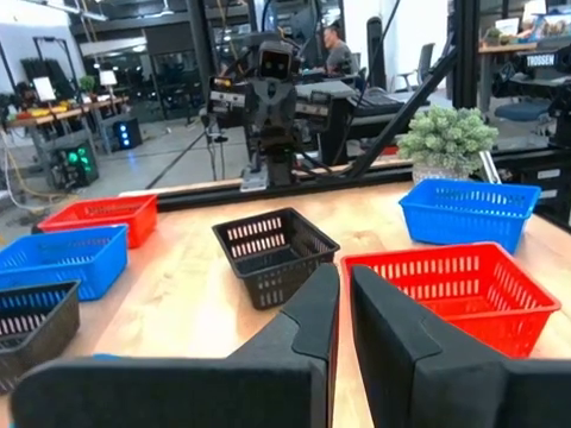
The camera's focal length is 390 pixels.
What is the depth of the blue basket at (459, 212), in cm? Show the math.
True size ≈ 13.8 cm
Opposite edges: (404, 210), (526, 219)
Size in pixels = √((526 - 404)² + (219 - 210)²) = 122 px
Depth = focal length × true size / size in pixels = 390 × 13.8 / 122 = 44.1 cm
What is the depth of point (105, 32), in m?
4.020
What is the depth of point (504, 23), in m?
4.026
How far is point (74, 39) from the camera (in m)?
3.990
